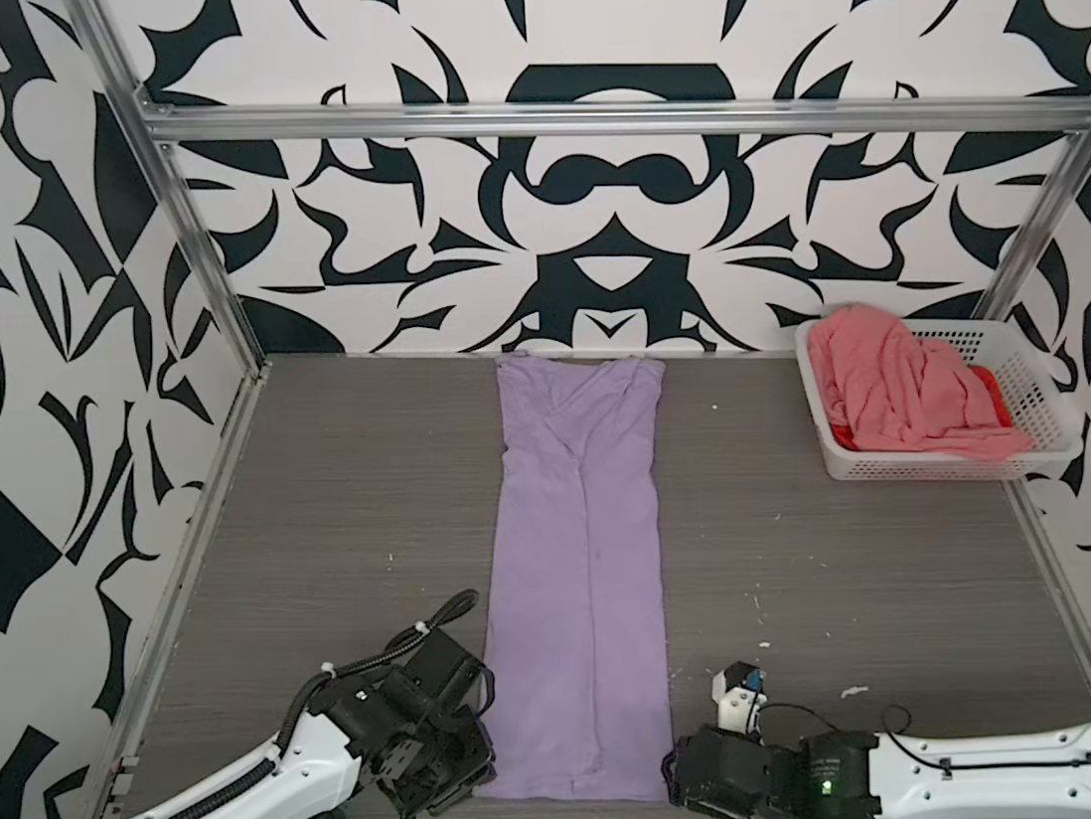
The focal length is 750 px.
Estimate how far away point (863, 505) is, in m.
1.04
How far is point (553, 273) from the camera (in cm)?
116.4
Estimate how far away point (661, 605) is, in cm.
94.9
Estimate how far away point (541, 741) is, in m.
0.84
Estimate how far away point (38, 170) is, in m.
0.79
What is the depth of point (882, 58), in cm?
91.5
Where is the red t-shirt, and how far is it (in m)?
(1002, 408), 1.093 m
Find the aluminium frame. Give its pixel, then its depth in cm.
(1090, 112), 94.6 cm
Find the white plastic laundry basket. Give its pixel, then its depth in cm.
(1035, 406), 107.7 cm
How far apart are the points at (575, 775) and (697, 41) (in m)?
0.85
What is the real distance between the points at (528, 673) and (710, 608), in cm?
24.1
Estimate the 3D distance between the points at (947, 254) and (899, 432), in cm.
30.6
